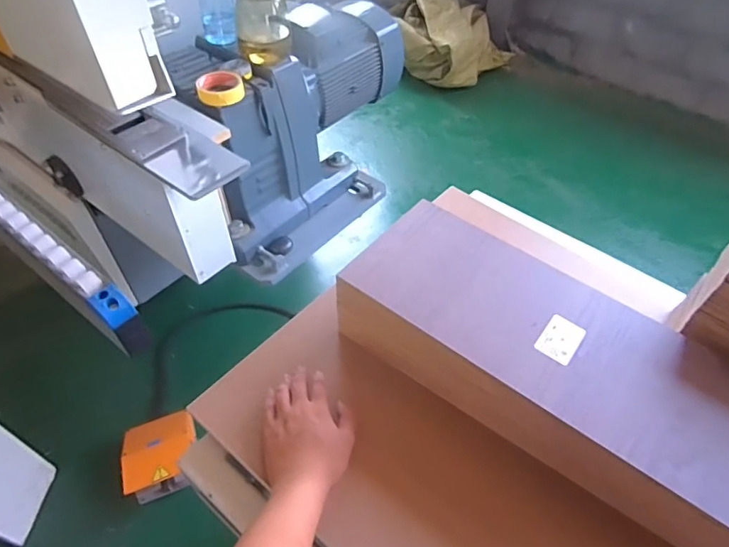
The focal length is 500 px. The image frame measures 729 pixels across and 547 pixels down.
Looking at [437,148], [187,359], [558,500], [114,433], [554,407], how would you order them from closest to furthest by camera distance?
[554,407]
[558,500]
[114,433]
[187,359]
[437,148]

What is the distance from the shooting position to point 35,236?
780mm

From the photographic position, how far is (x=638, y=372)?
53.0 centimetres

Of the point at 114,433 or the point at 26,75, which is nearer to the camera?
the point at 26,75

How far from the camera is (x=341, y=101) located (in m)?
1.343

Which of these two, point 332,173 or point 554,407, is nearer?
point 554,407

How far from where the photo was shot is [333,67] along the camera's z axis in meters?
1.290

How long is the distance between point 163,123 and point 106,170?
0.547 feet

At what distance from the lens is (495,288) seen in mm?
625

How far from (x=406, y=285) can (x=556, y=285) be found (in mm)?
194

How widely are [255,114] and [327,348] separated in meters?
0.604

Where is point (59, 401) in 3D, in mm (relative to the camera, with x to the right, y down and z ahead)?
(-918, 385, 1564)

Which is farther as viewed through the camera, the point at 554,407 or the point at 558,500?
the point at 558,500

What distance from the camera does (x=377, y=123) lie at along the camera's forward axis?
2638mm

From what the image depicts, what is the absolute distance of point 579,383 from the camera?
0.528 metres

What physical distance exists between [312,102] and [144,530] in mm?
1240

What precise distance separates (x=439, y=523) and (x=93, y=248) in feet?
4.086

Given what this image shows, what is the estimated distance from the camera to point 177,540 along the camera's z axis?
1.418 meters

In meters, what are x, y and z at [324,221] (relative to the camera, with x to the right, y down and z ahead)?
(-0.107, -0.142, 1.371)

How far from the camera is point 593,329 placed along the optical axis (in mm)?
575

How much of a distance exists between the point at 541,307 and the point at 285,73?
85.4 cm

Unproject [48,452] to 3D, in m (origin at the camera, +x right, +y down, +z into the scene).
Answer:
(-0.914, 0.519, 1.503)

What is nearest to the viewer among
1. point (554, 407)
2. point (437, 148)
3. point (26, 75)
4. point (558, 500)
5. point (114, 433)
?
point (554, 407)
